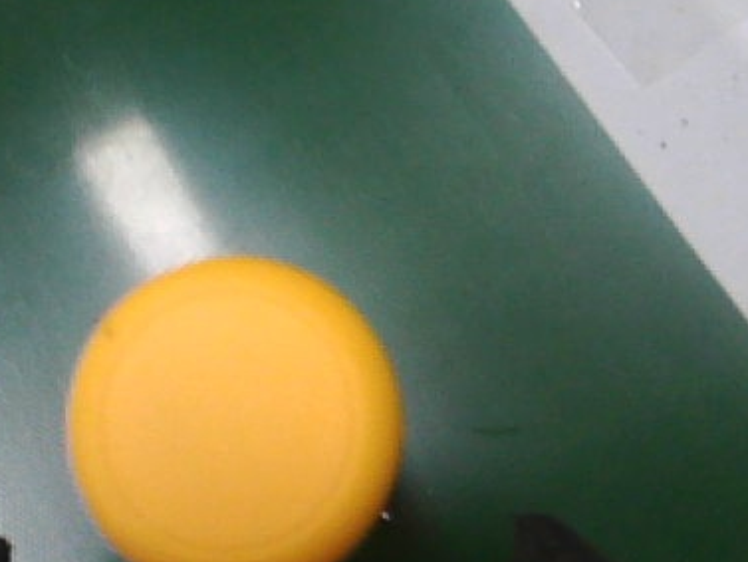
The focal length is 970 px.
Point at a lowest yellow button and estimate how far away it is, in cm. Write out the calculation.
Position in the image: (235, 414)
Opposite edges: (70, 428), (401, 428)
Size in pixels = 401 - 70 = 331 px
Physical size: about 2.4 cm
Depth = focal length * physical size / size in pixels = 970 * 2.4 / 331 = 7.0 cm
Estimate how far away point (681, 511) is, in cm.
17.3
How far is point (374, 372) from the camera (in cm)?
7.0
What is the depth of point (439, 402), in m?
0.180
